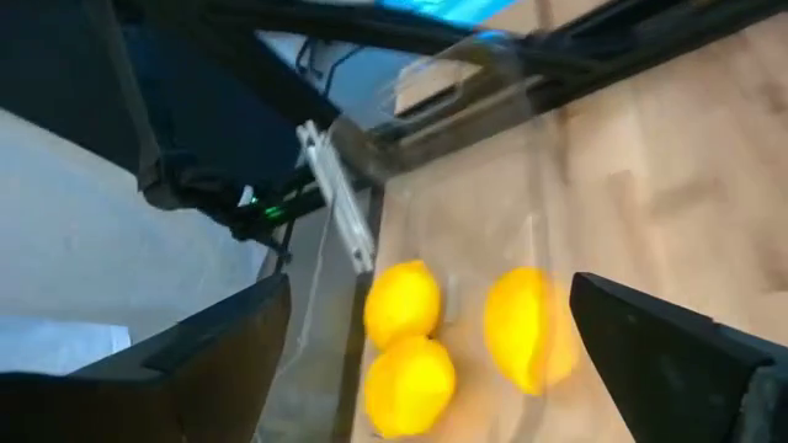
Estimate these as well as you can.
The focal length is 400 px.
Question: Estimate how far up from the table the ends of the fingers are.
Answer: About 16.8cm.

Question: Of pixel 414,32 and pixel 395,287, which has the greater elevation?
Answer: Pixel 414,32.

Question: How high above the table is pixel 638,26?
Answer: About 1.7cm.

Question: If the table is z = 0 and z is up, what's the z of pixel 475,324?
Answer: About 0.0cm.

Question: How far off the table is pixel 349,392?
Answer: About 0.0cm.

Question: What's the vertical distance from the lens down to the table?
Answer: About 25.4cm.

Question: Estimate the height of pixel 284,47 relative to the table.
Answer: About 16.8cm.

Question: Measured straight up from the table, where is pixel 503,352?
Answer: About 3.7cm.

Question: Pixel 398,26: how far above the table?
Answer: About 12.8cm.

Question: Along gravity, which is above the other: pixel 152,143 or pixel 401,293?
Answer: Pixel 152,143.

